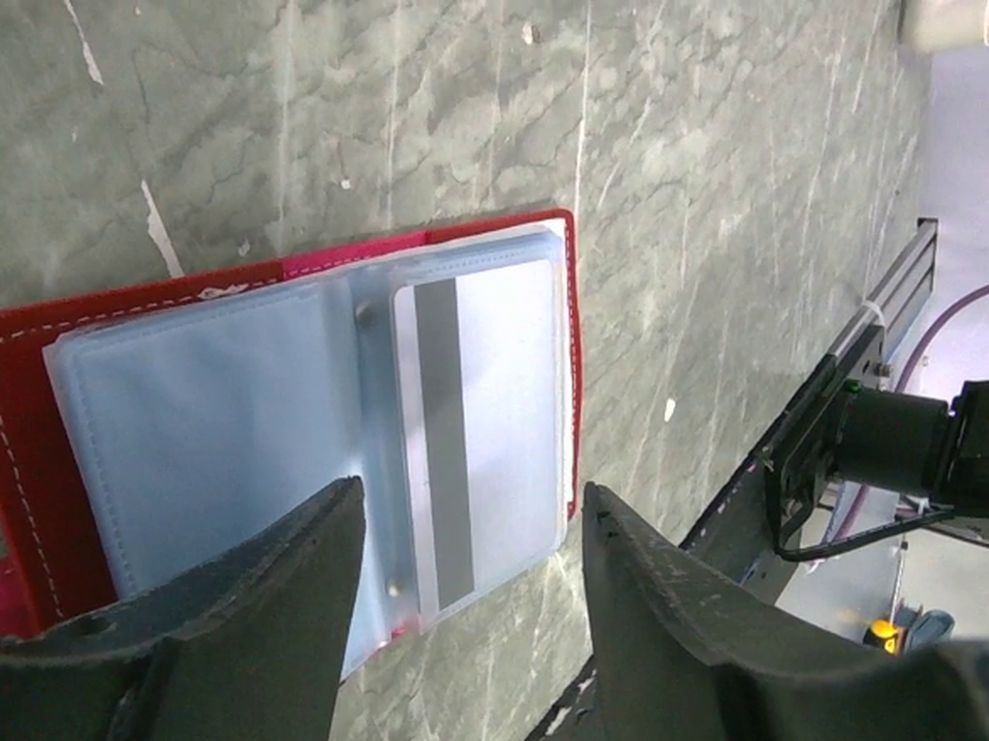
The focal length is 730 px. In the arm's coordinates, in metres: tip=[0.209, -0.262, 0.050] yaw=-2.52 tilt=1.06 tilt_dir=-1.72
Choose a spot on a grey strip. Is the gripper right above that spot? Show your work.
Grey strip: at (436, 296)
Spot straight below the gripper: (372, 466)
Offset right in the image ≈ 0.016 m
Offset up in the image ≈ 0.039 m
Image right, in the arm's axes = (cos(yaw), sin(yaw)) = (cos(-2.52), sin(-2.52)) = (-0.813, -0.582)
Image up, in the arm's axes = (-sin(yaw), cos(yaw)) = (0.582, -0.813)
Move = offset right * image right + offset up * image up = 0.016 * (-0.813, -0.582) + 0.039 * (0.582, -0.813) = (0.010, -0.041) m
Target = tip + move = (0.209, -0.262) + (0.010, -0.041) = (0.219, -0.303) m
Distance to move = sqrt(0.010^2 + (-0.041)^2) = 0.042 m
Lined up (within 0.02 m)? 0.042 >= 0.02, so no
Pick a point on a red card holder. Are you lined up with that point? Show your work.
Red card holder: at (53, 578)
Spot straight below the gripper: (372, 466)
Offset right in the image ≈ -0.067 m
Offset up in the image ≈ -0.005 m
Image right, in the arm's axes = (cos(yaw), sin(yaw)) = (cos(-2.52), sin(-2.52)) = (-0.813, -0.582)
Image up, in the arm's axes = (-sin(yaw), cos(yaw)) = (0.582, -0.813)
Move = offset right * image right + offset up * image up = -0.067 * (-0.813, -0.582) + (-0.005) * (0.582, -0.813) = (0.052, 0.043) m
Target = tip + move = (0.209, -0.262) + (0.052, 0.043) = (0.261, -0.219) m
Distance to move = sqrt(0.052^2 + 0.043^2) = 0.067 m
Lined up (within 0.02 m)? 0.067 >= 0.02, so no
